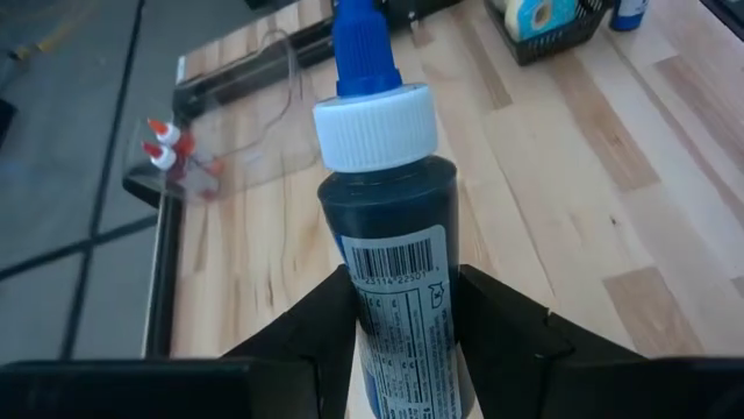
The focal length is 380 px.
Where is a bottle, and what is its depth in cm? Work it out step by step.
Position in the image: (388, 191)
Edges: (325, 214), (457, 204)
Span in the image = √((457 - 325)² + (214 - 204)²) = 132 px
Physical span ≈ 3.0 cm
Depth = focal length · physical span / span in the image = 380 · 3.0 / 132 = 8.6 cm
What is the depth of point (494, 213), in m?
0.406
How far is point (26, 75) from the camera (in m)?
3.320
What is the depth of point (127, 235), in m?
1.903
